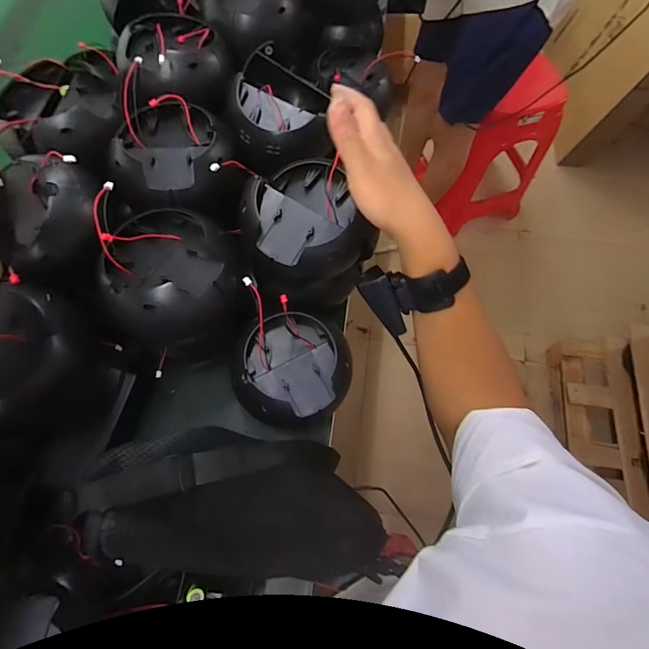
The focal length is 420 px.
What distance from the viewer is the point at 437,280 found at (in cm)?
37.5

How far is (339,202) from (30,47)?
2.330ft

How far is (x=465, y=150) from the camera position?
103.0cm

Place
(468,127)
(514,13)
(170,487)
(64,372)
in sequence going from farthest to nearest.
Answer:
(468,127), (514,13), (64,372), (170,487)

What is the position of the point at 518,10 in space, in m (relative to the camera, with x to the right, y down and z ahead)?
(0.344, -0.556, 0.735)

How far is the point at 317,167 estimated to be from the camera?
0.412 m

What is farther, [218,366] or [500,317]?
[500,317]

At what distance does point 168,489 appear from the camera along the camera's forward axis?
0.307 metres

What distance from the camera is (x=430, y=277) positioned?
376 mm

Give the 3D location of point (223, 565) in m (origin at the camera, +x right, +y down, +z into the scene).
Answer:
(-0.077, 0.184, 0.316)

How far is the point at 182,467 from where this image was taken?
1.074 feet

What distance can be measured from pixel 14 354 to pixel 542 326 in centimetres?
140.7

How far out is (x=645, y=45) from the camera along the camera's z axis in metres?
1.238

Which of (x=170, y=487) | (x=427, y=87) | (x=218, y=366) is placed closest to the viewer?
(x=170, y=487)

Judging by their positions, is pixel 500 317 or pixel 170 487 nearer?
pixel 170 487

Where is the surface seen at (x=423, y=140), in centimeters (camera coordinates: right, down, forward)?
(30.5, -56.3, 127.4)

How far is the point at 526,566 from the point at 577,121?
67.50 inches

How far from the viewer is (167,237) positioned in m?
0.396

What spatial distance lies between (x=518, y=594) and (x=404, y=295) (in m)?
0.249

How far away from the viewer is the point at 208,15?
0.523 metres

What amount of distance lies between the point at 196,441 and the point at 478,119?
95.8cm

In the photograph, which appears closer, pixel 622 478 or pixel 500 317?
pixel 622 478

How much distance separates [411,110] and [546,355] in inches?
33.32
